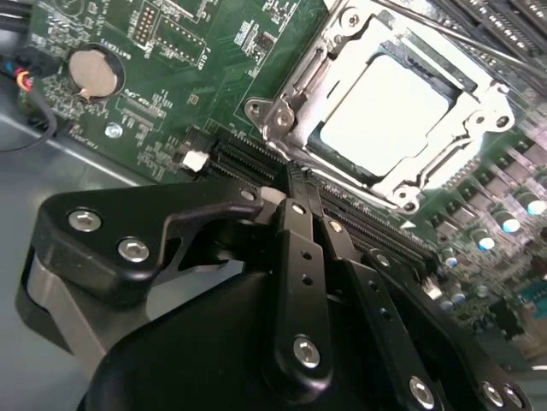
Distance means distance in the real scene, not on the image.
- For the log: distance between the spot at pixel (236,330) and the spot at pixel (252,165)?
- Best guess: 0.108 meters.
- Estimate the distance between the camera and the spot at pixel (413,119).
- Looks like 0.143 meters.
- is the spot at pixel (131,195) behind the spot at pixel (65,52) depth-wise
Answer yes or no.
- No
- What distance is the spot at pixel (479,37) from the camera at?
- The camera is 0.129 meters from the spot at pixel (479,37).
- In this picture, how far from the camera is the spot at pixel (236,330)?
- Roughly 0.068 meters from the viewpoint.
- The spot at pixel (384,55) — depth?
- I'd say 0.129 meters.
